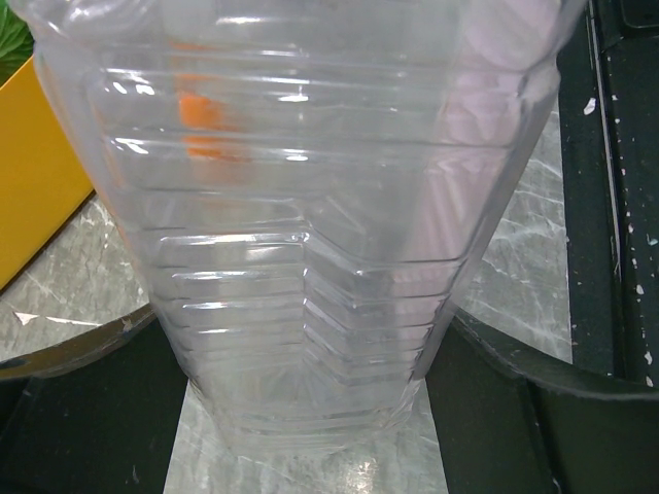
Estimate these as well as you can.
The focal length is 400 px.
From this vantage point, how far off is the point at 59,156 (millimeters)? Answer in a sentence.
The camera is separated from the point at 59,156 by 334 mm.

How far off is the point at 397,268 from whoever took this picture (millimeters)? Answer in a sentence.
Looking through the camera, the point at 397,268 is about 87 mm away.

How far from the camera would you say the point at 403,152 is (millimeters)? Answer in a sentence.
The distance between the lens and the point at 403,152 is 72 mm.

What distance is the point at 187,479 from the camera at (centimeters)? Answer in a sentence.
The point at 187,479 lies at roughly 25.3 cm from the camera.

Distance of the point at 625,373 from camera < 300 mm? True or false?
true

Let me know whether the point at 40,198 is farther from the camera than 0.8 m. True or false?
false

